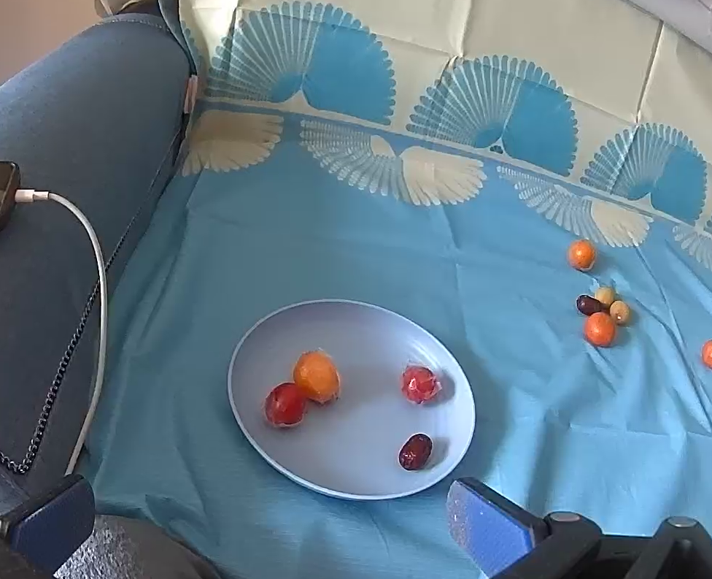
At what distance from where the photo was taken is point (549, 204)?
77.0 cm

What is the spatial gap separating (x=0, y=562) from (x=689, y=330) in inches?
29.61

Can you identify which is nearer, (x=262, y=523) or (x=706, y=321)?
(x=262, y=523)

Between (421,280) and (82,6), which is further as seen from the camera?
(82,6)

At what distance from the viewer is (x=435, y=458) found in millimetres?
400

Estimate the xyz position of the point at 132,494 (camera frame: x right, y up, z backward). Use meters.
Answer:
(-0.140, -0.129, -0.306)

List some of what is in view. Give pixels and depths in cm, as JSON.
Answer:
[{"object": "dark red date", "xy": [415, 450], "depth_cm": 38.7}, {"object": "pale blue plate", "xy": [364, 475], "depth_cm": 37.9}, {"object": "wrapped red fruit", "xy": [419, 385], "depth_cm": 43.4}, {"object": "cloth-covered backrest", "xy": [435, 7], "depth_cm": 68.6}]

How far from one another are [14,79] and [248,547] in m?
0.51

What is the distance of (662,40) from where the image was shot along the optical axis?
0.71m

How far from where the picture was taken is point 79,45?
0.56 metres

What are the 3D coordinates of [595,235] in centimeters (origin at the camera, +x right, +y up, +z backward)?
(35.1, 8.5, -73.8)

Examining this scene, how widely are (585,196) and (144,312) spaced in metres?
0.69

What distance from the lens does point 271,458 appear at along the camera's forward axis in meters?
0.35

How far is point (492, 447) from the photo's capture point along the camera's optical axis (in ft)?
1.40

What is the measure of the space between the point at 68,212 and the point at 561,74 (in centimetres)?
70.1

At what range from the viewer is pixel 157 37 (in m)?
0.64

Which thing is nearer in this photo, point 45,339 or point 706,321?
point 45,339

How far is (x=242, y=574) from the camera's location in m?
0.30
